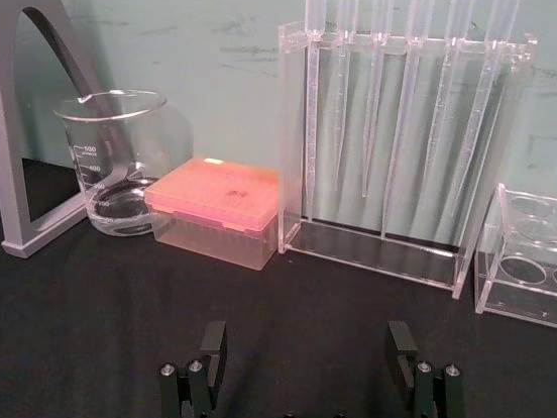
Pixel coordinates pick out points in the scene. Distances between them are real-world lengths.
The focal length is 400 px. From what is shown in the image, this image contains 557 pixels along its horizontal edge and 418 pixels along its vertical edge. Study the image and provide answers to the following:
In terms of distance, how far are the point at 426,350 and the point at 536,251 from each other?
4.74 inches

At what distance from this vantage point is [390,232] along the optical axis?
37.5cm

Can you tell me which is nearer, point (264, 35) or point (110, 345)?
point (110, 345)

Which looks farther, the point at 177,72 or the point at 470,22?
the point at 177,72

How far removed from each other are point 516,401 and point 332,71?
0.26 m

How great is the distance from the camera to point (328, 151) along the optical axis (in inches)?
14.10

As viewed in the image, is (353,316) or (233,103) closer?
(353,316)

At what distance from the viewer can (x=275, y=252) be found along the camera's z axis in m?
0.36

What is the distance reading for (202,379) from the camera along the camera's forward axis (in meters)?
0.14

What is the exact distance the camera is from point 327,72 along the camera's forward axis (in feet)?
1.06

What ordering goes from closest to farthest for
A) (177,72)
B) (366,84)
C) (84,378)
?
(84,378), (366,84), (177,72)

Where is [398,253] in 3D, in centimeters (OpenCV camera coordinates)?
(10.6, 4.0, 35.0)

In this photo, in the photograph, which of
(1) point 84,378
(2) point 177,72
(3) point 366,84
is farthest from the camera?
(2) point 177,72

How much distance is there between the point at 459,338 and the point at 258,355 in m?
0.14

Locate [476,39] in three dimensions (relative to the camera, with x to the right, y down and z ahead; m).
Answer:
(0.140, -0.119, 0.274)

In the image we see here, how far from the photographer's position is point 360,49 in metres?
0.28

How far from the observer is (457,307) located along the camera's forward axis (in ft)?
0.96

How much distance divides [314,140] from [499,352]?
215mm

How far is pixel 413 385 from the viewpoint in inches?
5.27

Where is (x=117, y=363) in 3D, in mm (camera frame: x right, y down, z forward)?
(-104, 100, 258)

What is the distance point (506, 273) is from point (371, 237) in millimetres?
117

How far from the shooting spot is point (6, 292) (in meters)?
0.32

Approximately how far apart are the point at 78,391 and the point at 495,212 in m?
0.33
